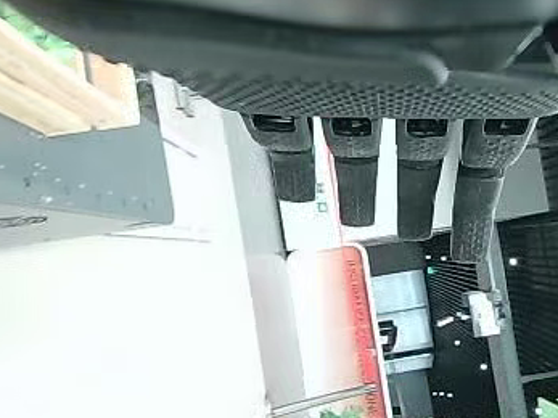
[request] In terms of distance to the camera, which is greater: the surface at (x=71, y=0) or the surface at (x=476, y=200)?
[reply] I'd go with the surface at (x=476, y=200).
[request] Kindly provide the distance between the surface at (x=346, y=153) and the surface at (x=525, y=111). I need it in cm. No need to be exact.
[reply] That's roughly 7 cm.
[request] Find out if the surface at (x=346, y=153) is farther than 7 cm from the camera
Yes or no?
[reply] yes
[request] Nearer to camera: the surface at (x=455, y=235), or the surface at (x=317, y=84)?
[reply] The surface at (x=317, y=84), I think.
[request] what is distance between the surface at (x=71, y=0) and the surface at (x=317, y=84)
I need it in cm. No need to be exact.
[reply] 3 cm or so.
[request] What's the length of the vector from the surface at (x=402, y=116) to the surface at (x=455, y=235)? I need it in cm. No need to be exact.
[reply] The distance is about 9 cm.
[request] Depth reading at the surface at (x=402, y=116)? I need it in cm. No need to be exact.
[reply] Looks like 9 cm.
